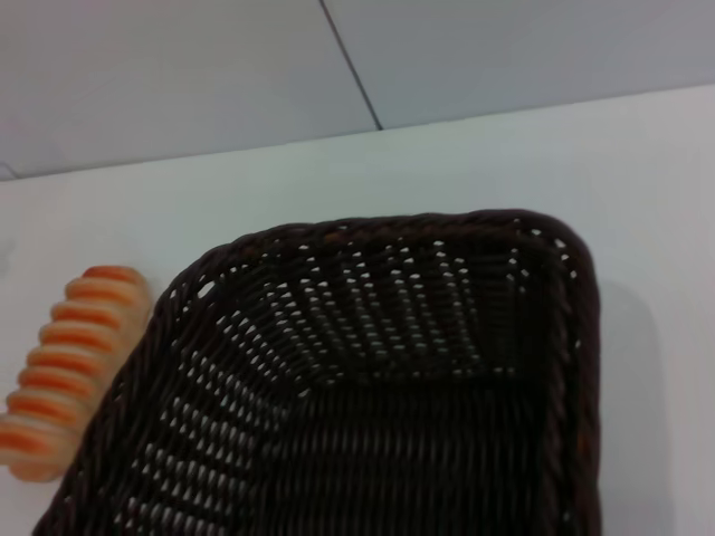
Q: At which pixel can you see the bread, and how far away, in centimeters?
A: (67, 369), 39.6 cm
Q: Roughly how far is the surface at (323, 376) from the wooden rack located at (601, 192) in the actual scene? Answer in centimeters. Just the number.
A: not in view
